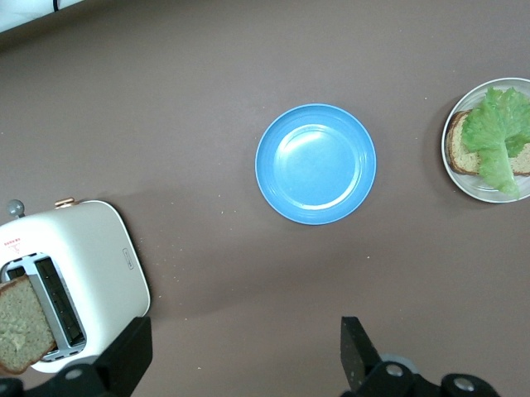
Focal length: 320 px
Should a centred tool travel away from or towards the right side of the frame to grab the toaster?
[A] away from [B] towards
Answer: [A] away from
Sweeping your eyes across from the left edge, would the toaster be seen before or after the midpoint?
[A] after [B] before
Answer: [B] before
